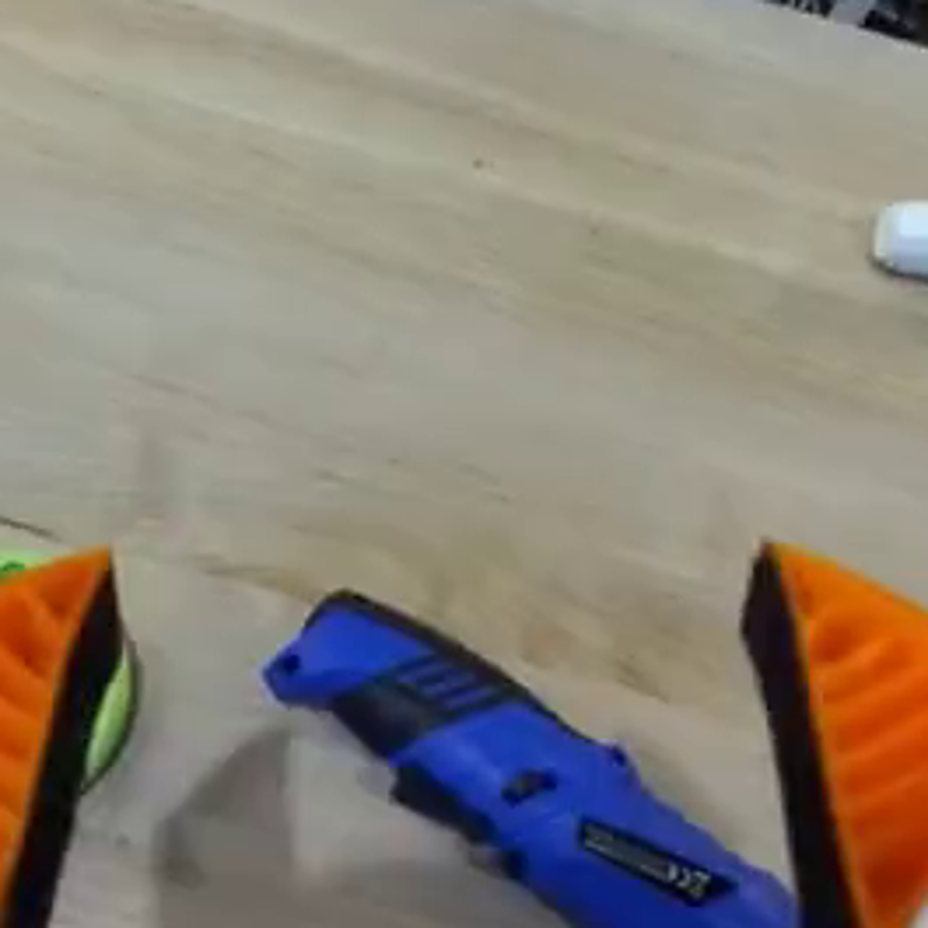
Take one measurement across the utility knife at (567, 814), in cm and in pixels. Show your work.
Real span ~ 5.1 cm
Opposite edges: (516, 884), (618, 746)
Span in pixels = sqrt((618 - 516)**2 + (884 - 746)**2) = 172 px
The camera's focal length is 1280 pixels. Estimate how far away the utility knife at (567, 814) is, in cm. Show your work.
Distance from the camera = focal length * real span / span in pixels = 1280 * 5.1 / 172 = 38.0 cm
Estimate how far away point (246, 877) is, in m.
0.42
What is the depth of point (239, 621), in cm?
44.4
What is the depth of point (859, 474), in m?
0.49
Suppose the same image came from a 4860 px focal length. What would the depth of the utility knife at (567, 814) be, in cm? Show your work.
Distance from the camera = focal length * real span / span in pixels = 4860 * 5.1 / 172 = 144.1 cm
